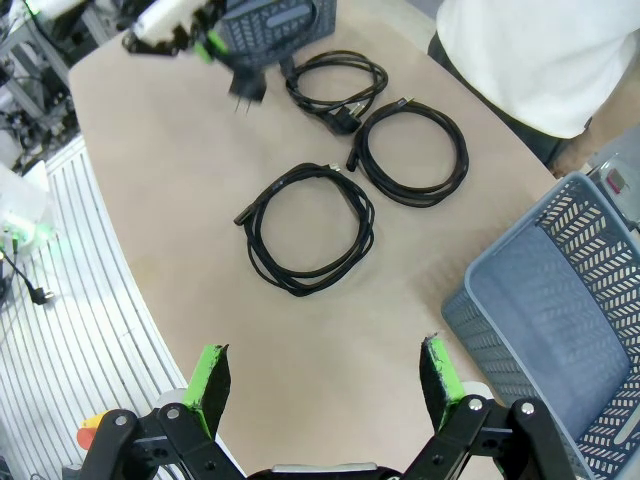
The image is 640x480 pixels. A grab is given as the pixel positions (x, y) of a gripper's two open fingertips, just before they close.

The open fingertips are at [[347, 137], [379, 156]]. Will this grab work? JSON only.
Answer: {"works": false, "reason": "blocked"}

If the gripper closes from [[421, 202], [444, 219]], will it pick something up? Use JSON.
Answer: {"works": false, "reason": "finger_hits_object"}

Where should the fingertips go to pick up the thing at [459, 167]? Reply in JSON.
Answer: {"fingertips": [[448, 161], [473, 170]]}

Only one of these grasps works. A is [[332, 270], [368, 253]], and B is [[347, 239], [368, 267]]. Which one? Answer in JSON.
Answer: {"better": "B", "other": "too_narrow"}

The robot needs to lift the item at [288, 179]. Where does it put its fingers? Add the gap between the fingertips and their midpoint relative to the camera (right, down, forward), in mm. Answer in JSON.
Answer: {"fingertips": [[338, 251], [362, 273]], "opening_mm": 41, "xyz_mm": [36, 18, 439]}

